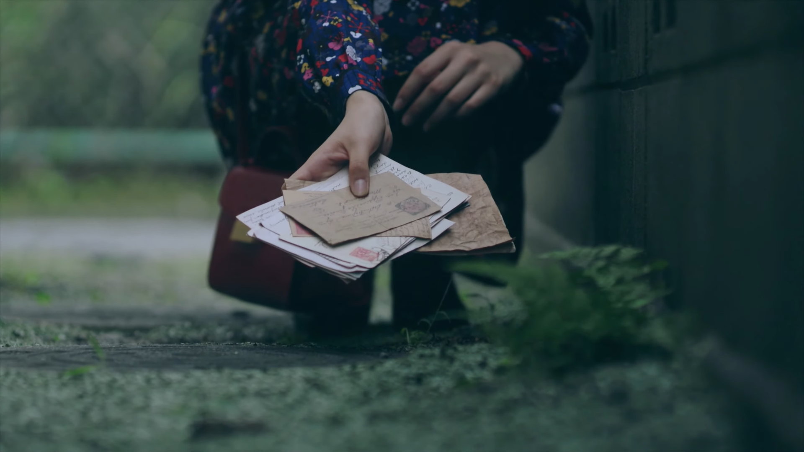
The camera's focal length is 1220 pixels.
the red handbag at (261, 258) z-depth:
1.51 m
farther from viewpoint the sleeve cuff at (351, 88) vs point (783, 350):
The sleeve cuff at (351, 88)
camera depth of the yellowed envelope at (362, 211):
1.25 m
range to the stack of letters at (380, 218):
1.25 m
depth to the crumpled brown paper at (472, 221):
1.28 m
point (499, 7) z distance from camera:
1.60 m
